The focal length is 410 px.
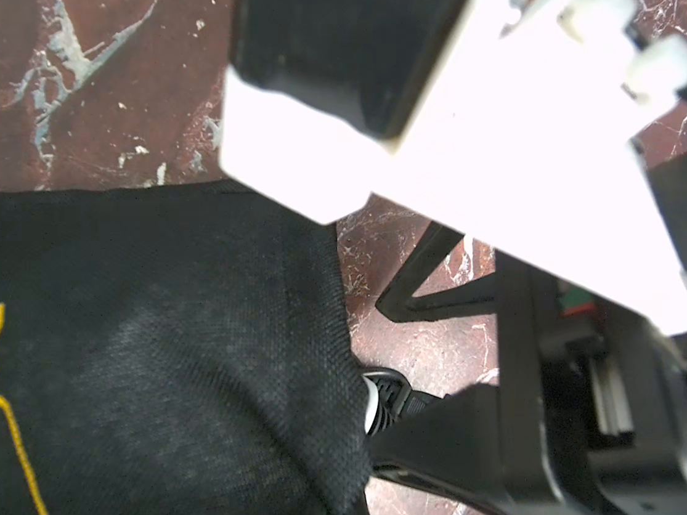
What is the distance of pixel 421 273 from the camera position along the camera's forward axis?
6.46 inches

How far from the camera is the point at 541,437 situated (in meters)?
0.077

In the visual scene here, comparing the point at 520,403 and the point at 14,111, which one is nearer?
the point at 520,403

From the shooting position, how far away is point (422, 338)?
22.7 centimetres

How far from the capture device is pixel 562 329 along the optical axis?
0.086m

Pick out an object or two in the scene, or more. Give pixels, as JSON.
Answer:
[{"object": "dryer pouch", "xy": [66, 385]}]

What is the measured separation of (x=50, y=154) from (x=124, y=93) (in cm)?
4.3

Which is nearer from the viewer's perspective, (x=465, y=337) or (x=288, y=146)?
(x=288, y=146)

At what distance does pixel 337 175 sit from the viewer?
2.79 inches

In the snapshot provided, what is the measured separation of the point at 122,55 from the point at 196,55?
1.35 inches

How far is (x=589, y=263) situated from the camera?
7.8 cm

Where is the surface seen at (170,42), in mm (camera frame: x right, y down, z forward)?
(-87, -101, 210)

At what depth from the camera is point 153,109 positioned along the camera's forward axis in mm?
202

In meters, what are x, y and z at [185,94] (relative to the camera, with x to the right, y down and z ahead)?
(-0.079, -0.076, 0.208)

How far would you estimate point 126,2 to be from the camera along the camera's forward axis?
0.677 feet

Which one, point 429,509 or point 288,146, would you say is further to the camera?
point 429,509

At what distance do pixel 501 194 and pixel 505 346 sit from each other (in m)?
0.037

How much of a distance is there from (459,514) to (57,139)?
0.865ft
